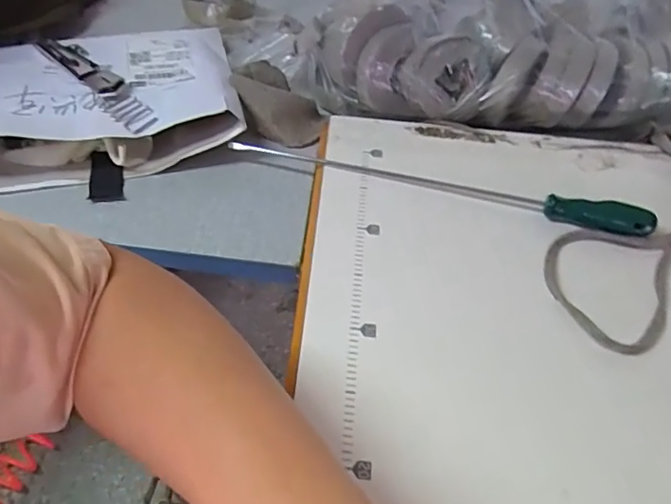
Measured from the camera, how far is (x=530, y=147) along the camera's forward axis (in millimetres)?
553

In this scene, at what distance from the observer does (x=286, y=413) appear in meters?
0.239

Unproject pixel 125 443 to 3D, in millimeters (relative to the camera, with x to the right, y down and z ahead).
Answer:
(-99, 90, 250)

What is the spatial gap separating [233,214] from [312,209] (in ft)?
0.244

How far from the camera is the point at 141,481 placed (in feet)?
3.440

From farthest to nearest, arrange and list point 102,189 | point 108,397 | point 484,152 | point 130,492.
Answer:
1. point 130,492
2. point 484,152
3. point 102,189
4. point 108,397

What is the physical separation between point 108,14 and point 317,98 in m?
0.327

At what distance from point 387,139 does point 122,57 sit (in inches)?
11.78

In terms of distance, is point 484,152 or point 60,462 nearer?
point 484,152

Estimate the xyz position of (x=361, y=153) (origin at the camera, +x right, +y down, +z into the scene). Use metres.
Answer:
(0.025, -0.096, 0.530)

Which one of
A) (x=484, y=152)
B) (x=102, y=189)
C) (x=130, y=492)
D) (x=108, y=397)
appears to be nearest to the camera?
(x=108, y=397)

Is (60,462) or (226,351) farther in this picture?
(60,462)

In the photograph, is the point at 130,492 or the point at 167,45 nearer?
the point at 167,45

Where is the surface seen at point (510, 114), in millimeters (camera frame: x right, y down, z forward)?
(181, -143, 575)

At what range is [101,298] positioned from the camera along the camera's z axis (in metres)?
0.254

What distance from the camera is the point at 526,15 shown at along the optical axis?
0.599 metres

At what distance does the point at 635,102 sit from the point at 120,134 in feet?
1.677

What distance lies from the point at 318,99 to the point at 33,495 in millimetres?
938

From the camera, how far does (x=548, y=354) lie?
41.4 cm

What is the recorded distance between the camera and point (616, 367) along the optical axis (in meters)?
0.407

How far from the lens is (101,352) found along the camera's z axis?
247 millimetres

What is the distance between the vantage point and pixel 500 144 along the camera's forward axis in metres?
0.550

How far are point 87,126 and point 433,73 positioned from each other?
1.112 feet
